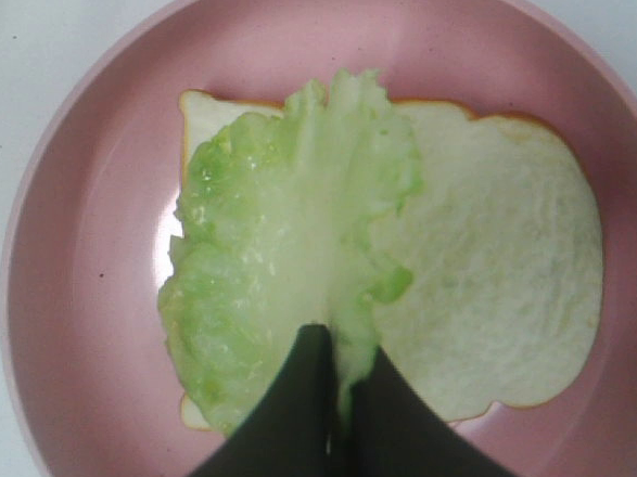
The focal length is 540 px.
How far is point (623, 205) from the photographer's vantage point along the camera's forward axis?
0.17m

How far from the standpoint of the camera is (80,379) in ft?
0.60

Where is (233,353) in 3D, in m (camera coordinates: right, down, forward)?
(-0.022, 0.030, 0.140)

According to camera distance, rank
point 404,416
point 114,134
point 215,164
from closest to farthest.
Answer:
point 404,416 → point 215,164 → point 114,134

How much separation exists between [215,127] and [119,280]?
0.07m

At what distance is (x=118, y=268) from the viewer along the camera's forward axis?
188 millimetres

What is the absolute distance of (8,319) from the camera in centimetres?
16.4

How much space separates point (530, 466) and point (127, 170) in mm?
167

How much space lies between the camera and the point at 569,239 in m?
0.16

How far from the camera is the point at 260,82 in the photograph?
182 mm

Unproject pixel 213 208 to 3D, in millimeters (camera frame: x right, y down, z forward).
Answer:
(-29, -8, 148)

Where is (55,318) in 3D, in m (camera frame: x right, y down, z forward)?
(-0.085, 0.026, 0.178)

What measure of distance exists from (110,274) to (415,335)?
0.342ft

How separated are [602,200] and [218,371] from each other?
0.420 ft

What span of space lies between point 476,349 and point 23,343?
0.14 metres

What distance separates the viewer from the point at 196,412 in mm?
173

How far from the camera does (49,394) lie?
173 mm

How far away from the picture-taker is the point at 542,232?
162 mm

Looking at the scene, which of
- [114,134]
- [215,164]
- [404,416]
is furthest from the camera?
[114,134]

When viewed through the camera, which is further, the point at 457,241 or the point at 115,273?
the point at 115,273

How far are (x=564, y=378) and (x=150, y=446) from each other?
0.451ft

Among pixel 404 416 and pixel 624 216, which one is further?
pixel 624 216
